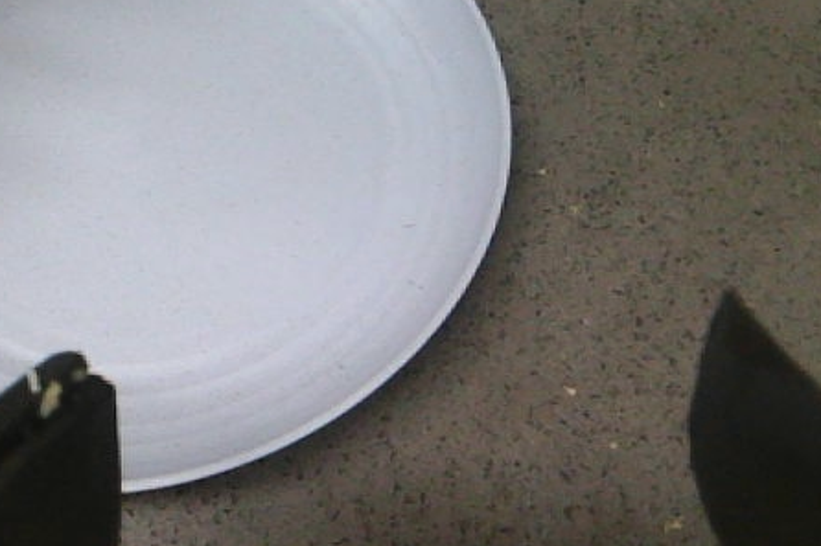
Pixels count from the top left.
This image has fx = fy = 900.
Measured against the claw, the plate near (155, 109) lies left.
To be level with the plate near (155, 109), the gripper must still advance 19.6 cm.
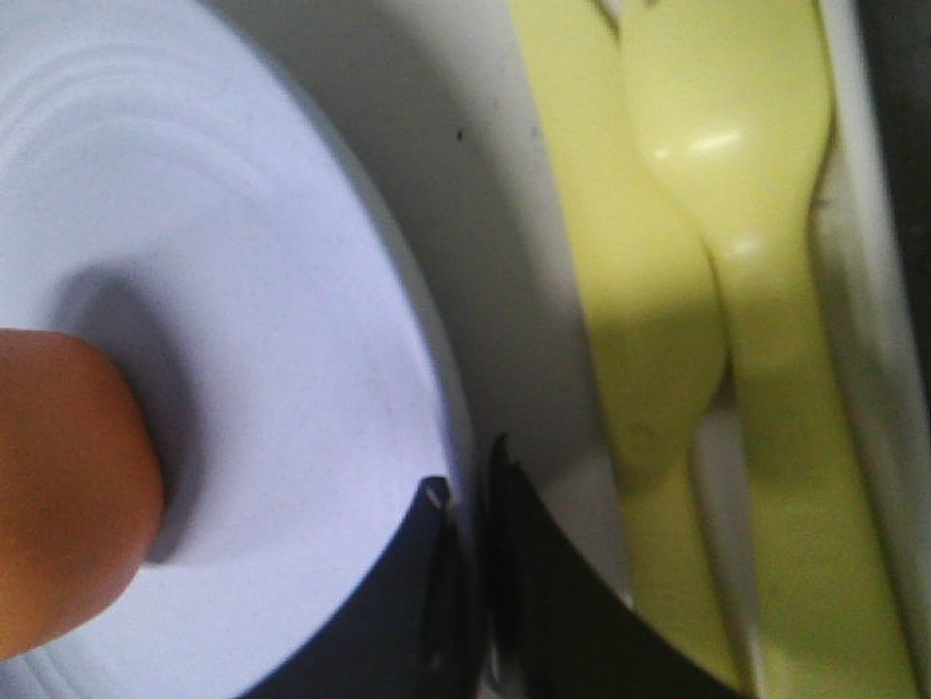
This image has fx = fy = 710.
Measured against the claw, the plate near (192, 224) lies left.
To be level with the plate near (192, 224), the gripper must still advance 5.1 cm.
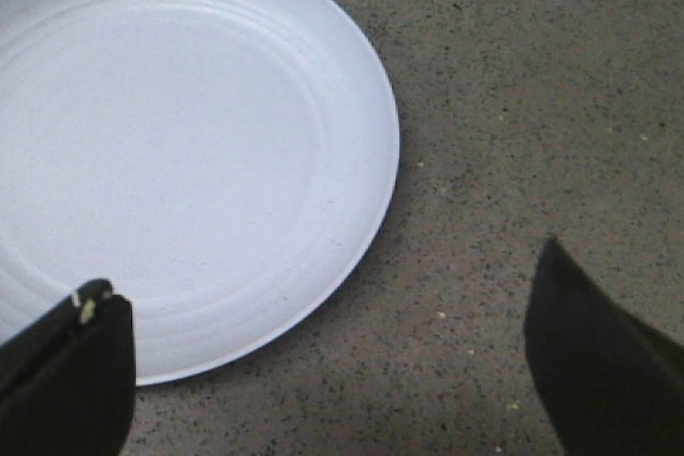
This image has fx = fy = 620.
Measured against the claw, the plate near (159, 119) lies left.
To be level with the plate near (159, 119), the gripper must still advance 19.8 cm.
